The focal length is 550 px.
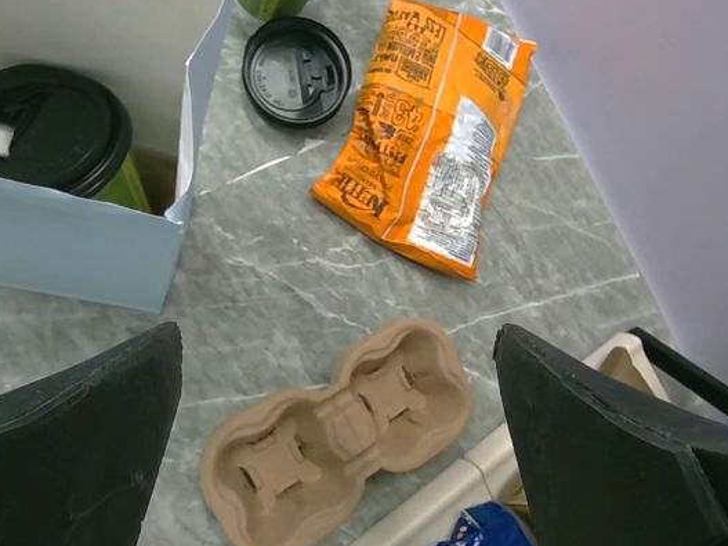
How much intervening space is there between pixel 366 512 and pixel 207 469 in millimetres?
157

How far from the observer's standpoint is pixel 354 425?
0.401 metres

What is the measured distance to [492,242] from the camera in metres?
0.545

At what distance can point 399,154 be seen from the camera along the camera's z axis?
476mm

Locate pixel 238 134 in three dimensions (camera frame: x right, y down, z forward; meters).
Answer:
(-0.108, -0.119, 0.464)

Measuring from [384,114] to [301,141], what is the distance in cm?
7.8

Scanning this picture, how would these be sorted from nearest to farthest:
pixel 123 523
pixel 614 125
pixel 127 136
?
pixel 123 523 < pixel 127 136 < pixel 614 125

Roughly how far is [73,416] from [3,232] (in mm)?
167

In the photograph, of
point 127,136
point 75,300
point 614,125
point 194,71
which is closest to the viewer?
point 194,71

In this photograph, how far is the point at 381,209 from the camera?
479 millimetres

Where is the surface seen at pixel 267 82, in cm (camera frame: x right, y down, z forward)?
(-8.3, -16.3, 46.1)

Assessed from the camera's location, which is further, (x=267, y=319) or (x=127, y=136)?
(x=267, y=319)

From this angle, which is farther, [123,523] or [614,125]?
[614,125]

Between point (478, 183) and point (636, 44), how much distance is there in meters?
0.204

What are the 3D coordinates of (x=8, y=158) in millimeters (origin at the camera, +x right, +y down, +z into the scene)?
(-181, -58, 271)

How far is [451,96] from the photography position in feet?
1.636

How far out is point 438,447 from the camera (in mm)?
424

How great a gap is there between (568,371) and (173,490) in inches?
14.85

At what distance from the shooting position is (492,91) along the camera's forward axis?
0.531 metres

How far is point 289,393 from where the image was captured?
0.388 metres

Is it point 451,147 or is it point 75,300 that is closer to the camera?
point 75,300

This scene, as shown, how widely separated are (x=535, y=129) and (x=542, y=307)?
0.637 ft

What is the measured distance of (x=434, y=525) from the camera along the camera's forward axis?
0.445 meters
